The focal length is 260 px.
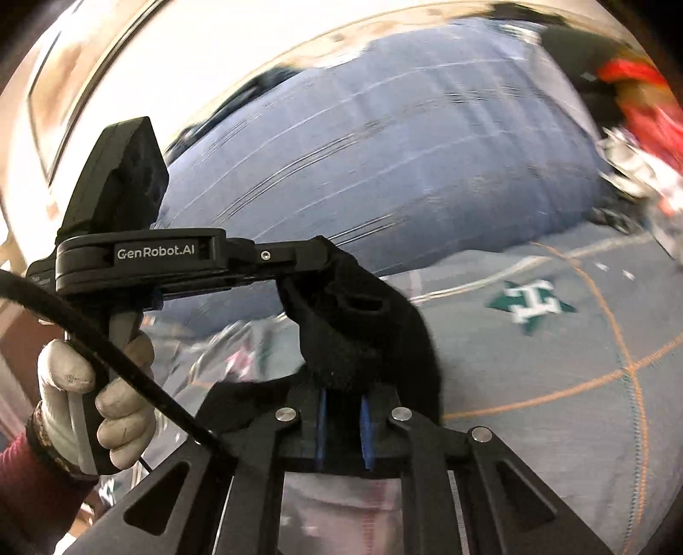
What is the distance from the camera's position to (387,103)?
1.177 feet

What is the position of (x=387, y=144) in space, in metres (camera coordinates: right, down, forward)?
(0.084, -0.249, 0.382)

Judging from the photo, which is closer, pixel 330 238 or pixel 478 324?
pixel 478 324

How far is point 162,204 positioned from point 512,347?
770 millimetres

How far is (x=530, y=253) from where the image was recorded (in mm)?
309

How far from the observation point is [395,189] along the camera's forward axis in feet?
1.318

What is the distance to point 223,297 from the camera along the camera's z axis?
567 mm

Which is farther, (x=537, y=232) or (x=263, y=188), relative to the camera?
(x=263, y=188)

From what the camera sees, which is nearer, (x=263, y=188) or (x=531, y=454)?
(x=531, y=454)

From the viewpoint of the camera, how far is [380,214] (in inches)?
16.59

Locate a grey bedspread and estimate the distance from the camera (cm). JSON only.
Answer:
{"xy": [534, 376], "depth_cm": 18.4}

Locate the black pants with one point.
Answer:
(367, 325)

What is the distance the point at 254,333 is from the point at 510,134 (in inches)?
23.34

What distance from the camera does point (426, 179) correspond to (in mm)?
382

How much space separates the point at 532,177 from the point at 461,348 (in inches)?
13.16

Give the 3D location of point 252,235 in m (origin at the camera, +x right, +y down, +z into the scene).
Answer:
(-0.170, -0.117, 0.498)

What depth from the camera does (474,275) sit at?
33.8 centimetres

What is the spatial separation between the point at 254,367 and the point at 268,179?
1.123 feet

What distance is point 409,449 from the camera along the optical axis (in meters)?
0.063
